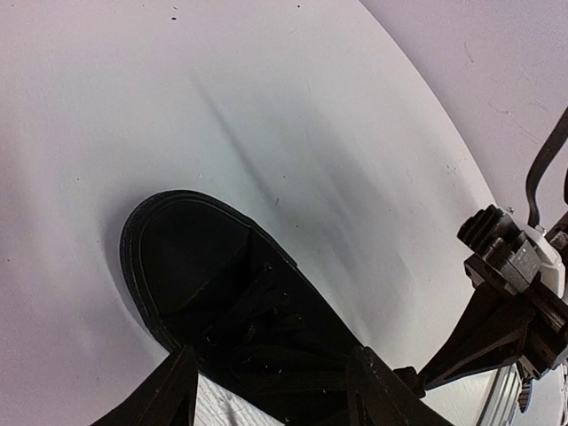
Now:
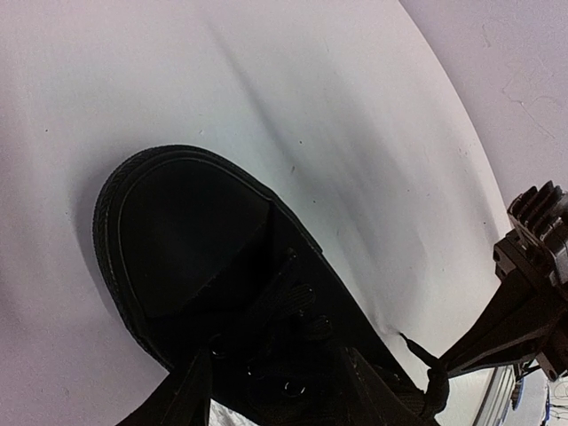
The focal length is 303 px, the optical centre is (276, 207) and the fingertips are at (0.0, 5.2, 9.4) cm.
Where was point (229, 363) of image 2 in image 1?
[220, 349]
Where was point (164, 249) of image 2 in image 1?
[170, 263]
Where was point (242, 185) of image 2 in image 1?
[227, 217]
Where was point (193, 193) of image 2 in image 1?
[189, 224]
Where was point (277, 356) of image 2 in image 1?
[254, 342]
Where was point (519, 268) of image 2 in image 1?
[487, 281]
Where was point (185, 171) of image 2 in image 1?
[183, 210]
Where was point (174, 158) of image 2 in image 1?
[176, 200]
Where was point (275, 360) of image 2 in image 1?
[253, 346]
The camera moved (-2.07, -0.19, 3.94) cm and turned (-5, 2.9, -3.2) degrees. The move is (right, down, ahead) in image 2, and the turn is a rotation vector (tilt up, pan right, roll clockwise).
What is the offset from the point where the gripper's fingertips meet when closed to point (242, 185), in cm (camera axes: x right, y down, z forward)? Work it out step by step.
Match in image 1: (227, 217)
Lens distortion: small
Corrected for the turn = (227, 217) rotated by (5, -2.9, 3.2) degrees = (211, 187)
Parallax in x = 211 - 242 = -31 px
Pixels from centre = 211 - 276 = -65 px
Depth = (focal length * move right - pixels from centre * move ahead) / parallax = (303 * (-2.07) - (-65) * 3.94) / (-31) = (-627.21 - (-256.1)) / (-31) = -371.11 / (-31) = 12.0 cm
Right of the camera = (x - centre x) * depth / focal length = (242 - 276) * 12.0 / 303 = -1.3 cm
Down from the camera = (y - centre y) * depth / focal length = (185 - 207) * 12.0 / 303 = -0.9 cm
Offset = (right, down, depth) - fingertips = (-1.3, -0.9, 12.0) - (0.0, 5.2, 9.4) = (-1.3, -6.1, 2.6) cm
If I closed now, would that point be between the fingertips? no
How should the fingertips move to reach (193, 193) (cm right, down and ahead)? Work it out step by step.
Match in image 1: (189, 224)
Lens distortion: small
Corrected for the turn = (189, 224) rotated by (5, -2.9, 3.2) degrees = (172, 192)
Parallax in x = 172 - 193 = -21 px
Pixels from centre = 172 - 276 = -104 px
Depth = (focal length * move right - pixels from centre * move ahead) / parallax = (303 * (-2.07) - (-104) * 3.94) / (-21) = (-627.21 - (-409.76)) / (-21) = -217.45 / (-21) = 10.4 cm
Right of the camera = (x - centre x) * depth / focal length = (193 - 276) * 10.4 / 303 = -2.8 cm
Down from the camera = (y - centre y) * depth / focal length = (193 - 207) * 10.4 / 303 = -0.5 cm
Offset = (right, down, depth) - fingertips = (-2.8, -0.5, 10.4) - (0.0, 5.2, 9.4) = (-2.8, -5.7, 1.0) cm
If I closed now, would that point be between the fingertips? no
